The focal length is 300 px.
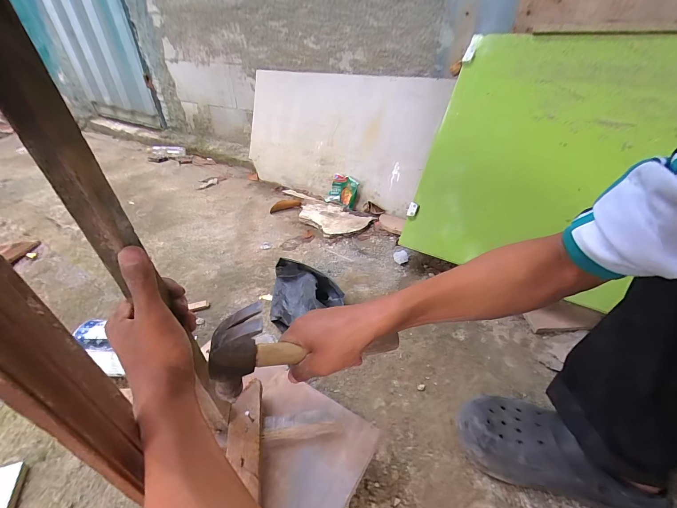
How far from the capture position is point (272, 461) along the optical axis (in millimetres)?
397

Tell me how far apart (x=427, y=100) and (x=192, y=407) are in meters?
1.155

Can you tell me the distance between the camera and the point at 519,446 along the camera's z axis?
0.439 metres

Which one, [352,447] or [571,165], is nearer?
[352,447]

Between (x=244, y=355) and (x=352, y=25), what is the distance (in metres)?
1.162

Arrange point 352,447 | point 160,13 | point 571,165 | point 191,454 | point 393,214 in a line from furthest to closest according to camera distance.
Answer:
point 160,13
point 393,214
point 571,165
point 352,447
point 191,454

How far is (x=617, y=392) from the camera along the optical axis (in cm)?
36.4

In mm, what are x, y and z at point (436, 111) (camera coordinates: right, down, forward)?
(357, -523, 1110)

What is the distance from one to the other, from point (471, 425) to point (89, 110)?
2.883m

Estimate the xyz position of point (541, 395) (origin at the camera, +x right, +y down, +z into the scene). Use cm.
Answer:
(38.3, 26.6, 57.1)

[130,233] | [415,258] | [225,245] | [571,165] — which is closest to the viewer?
[130,233]

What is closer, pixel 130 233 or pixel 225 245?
pixel 130 233

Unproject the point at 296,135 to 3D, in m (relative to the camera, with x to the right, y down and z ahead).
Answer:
(-0.177, -0.500, 1.276)

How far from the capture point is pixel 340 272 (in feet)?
2.896

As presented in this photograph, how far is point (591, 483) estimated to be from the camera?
0.403 meters

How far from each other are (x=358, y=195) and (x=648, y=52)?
0.811 meters

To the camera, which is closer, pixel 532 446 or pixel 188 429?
pixel 188 429

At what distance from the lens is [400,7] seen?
102.6cm

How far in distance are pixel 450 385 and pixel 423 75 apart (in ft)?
3.343

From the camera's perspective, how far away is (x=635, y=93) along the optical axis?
653mm

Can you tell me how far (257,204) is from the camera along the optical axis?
1.236m

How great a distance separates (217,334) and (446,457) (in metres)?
0.431

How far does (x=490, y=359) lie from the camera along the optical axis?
0.639 metres
